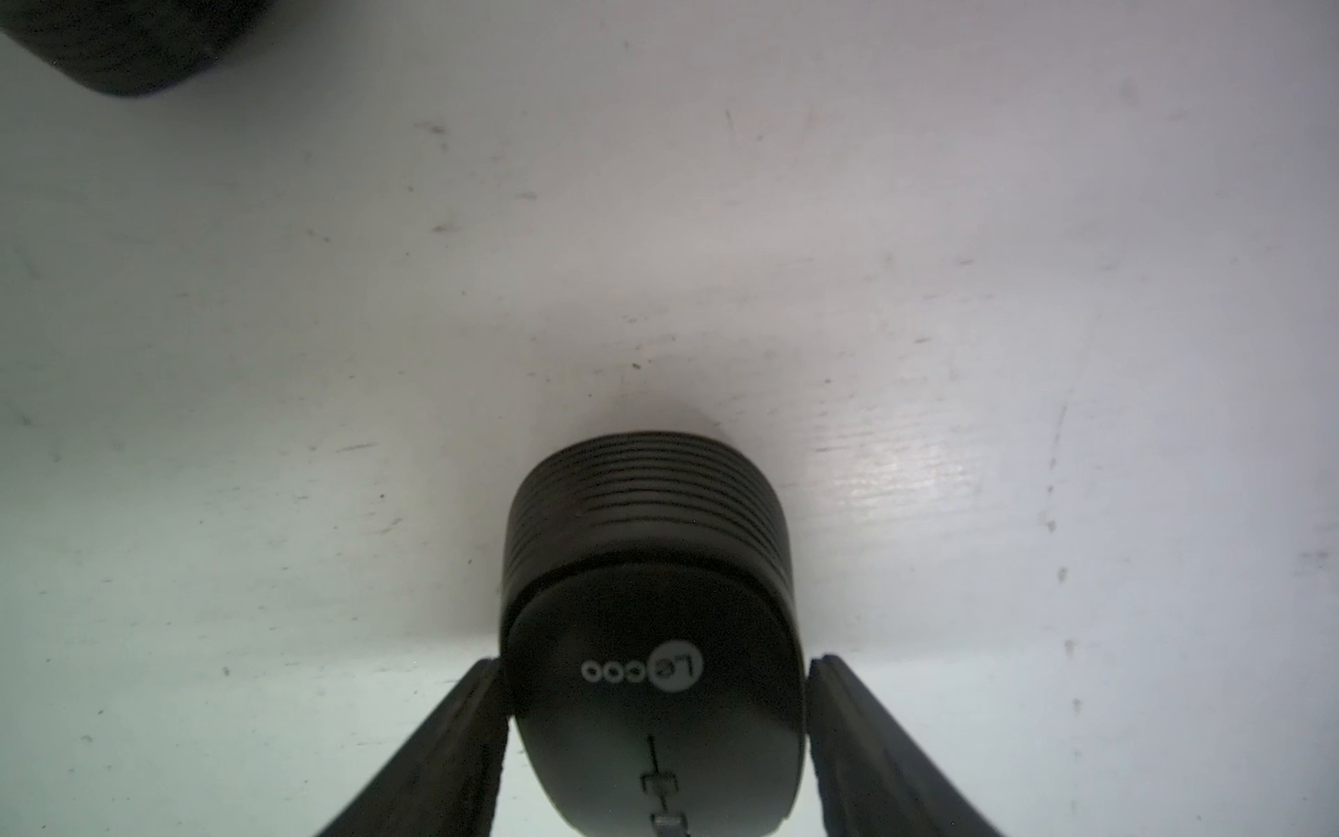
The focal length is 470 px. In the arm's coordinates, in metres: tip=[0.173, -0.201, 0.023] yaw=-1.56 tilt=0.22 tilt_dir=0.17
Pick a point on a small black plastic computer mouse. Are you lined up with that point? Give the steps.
Small black plastic computer mouse: pixel (653, 660)
Where the gripper would land: (662, 678)
Offset right in the image ≈ -0.001 m
Offset up in the image ≈ 0.015 m
Image right, in the arm's axes = (cos(yaw), sin(yaw)) = (cos(-1.56), sin(-1.56)) = (0.011, -1.000)
Image up, in the arm's axes = (-sin(yaw), cos(yaw)) = (1.000, 0.011)
Move = offset right × image right + offset up × image up = -0.001 × (0.011, -1.000) + 0.015 × (1.000, 0.011) = (0.015, 0.001) m
Target = tip + move = (0.173, -0.201) + (0.015, 0.001) = (0.188, -0.200) m
Distance to move = √(0.015² + 0.001²) = 0.015 m
Lined up (within 0.02 m)? 0.015 < 0.02, so yes
